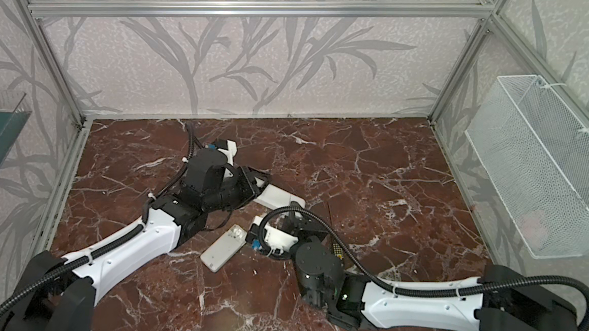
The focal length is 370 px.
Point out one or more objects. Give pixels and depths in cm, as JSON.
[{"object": "white wire mesh basket", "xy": [565, 196], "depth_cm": 63.9}]
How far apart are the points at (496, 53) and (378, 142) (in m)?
0.39
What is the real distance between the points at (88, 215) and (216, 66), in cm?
56.8
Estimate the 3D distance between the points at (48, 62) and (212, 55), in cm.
47.3
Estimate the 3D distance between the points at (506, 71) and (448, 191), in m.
0.35
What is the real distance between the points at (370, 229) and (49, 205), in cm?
91.0
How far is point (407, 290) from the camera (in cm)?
55.2
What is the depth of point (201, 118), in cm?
127.7
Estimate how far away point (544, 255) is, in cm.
72.7
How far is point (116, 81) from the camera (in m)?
1.18
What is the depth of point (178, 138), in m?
1.20
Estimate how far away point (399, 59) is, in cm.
113.1
